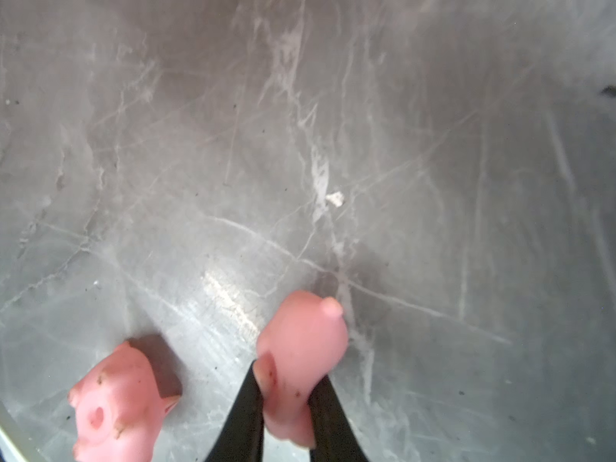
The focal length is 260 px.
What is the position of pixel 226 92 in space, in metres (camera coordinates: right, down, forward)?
(-0.039, -0.062, 0.120)

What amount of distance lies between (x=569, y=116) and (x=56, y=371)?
26.4cm

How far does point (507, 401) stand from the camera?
11.8 centimetres

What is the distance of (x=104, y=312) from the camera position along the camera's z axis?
0.125 m

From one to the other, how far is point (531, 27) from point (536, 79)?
0.020 m

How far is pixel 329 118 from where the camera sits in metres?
0.118

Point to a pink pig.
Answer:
[305,332]

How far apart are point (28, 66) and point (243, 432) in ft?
0.641

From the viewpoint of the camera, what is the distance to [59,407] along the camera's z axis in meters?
0.128

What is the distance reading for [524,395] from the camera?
0.385 ft

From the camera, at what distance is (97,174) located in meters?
0.124

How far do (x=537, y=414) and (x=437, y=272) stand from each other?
66 millimetres

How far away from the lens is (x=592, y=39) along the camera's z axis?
113mm

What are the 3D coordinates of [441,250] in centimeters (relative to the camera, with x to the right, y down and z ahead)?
(5.7, 0.7, 11.7)

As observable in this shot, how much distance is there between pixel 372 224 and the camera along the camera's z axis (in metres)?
0.118
